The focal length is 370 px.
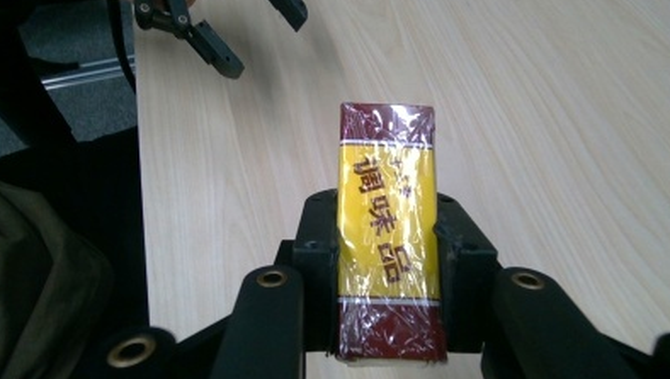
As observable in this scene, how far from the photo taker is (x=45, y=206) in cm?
37.5

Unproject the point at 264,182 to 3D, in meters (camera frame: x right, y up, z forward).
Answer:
(-0.057, 0.005, 0.303)

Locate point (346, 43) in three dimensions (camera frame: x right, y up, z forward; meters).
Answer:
(0.011, 0.145, 0.366)

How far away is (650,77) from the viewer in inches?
13.22

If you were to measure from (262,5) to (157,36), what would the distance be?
11.3 cm

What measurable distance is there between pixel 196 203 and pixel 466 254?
264 mm

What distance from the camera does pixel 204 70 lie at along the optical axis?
35.8 centimetres

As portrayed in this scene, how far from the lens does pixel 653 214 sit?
279 mm

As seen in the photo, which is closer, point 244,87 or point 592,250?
point 592,250

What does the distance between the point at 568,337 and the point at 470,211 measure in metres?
0.242

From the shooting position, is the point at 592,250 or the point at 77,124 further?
the point at 77,124

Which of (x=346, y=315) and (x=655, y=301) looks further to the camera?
(x=655, y=301)

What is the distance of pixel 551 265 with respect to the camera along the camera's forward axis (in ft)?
0.870

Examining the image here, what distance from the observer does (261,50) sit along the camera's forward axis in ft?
1.202

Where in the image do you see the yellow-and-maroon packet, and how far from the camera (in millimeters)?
[388, 221], 87 millimeters

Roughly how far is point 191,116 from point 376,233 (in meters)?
0.295

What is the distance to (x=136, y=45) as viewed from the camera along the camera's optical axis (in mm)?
374

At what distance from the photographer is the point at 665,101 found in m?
0.324
